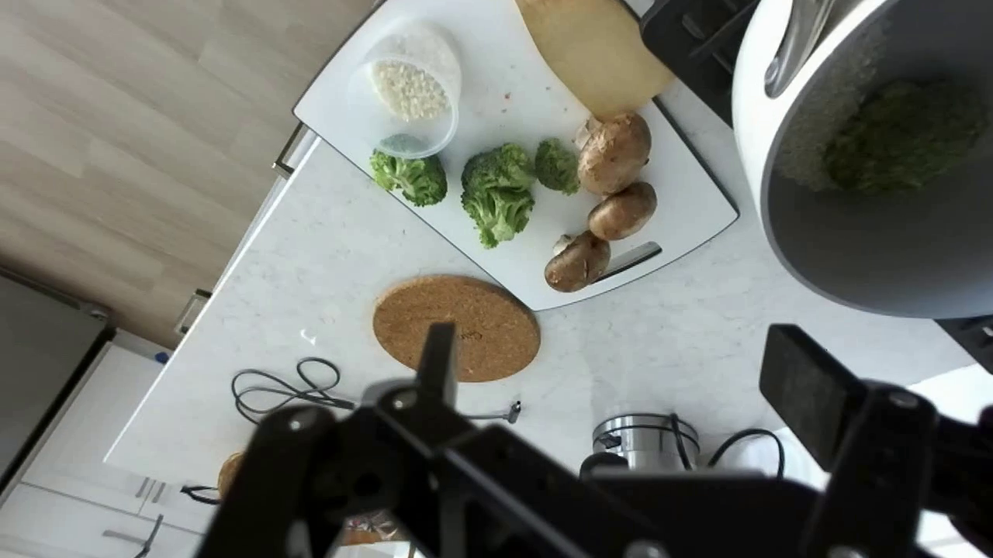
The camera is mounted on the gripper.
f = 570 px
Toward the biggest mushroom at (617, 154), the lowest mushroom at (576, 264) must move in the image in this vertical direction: up.
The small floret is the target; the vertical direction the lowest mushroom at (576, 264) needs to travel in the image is up.
